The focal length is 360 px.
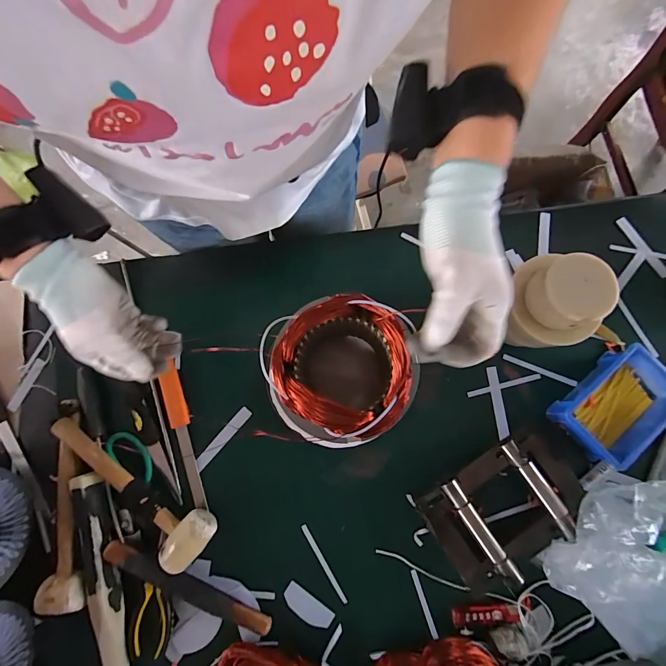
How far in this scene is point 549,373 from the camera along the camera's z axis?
0.518 metres

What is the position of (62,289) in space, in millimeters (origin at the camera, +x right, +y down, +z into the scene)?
(-245, -40, 323)

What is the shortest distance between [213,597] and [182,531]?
0.333 feet

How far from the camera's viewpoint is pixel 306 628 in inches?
18.27

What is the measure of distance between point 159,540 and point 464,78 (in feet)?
2.019

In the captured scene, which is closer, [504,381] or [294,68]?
[294,68]

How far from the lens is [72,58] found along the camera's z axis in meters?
0.156

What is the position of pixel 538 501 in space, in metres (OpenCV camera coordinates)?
(0.261, 0.213, 0.450)

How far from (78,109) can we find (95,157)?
7.21 inches

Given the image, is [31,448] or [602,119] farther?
[602,119]

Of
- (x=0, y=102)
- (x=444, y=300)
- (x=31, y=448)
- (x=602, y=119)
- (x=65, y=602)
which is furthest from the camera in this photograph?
(x=602, y=119)

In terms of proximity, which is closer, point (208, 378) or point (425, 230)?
point (425, 230)

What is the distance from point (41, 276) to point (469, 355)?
1.233 feet

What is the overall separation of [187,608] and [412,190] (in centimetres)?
137.1

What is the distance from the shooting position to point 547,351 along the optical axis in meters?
0.529

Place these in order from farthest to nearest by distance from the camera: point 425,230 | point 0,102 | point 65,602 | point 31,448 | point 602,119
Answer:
point 602,119 → point 31,448 → point 65,602 → point 425,230 → point 0,102

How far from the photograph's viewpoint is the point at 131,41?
15.4cm

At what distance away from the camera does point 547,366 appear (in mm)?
526

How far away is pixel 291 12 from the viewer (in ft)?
0.555

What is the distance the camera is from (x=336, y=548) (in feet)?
1.572

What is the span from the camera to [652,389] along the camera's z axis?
1.600ft

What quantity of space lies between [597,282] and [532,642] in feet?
1.463

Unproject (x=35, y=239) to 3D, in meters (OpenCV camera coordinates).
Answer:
(-0.258, -0.081, 0.309)
